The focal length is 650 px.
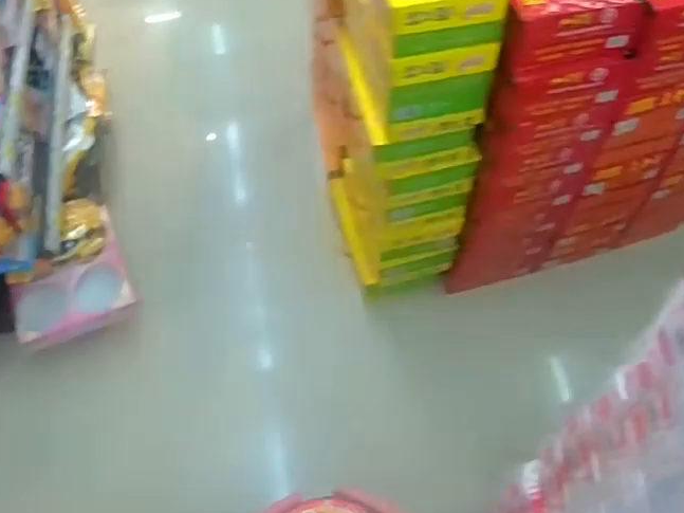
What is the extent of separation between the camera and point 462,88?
114.7 cm

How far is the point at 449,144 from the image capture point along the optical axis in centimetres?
128.0

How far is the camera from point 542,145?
4.244 ft

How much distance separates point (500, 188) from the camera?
4.535 feet

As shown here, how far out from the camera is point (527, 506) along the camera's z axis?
119.3 centimetres

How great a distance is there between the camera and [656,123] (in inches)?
53.93

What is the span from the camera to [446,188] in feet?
4.713

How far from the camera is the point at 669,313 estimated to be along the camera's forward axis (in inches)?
31.57

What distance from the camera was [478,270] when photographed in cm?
170.4
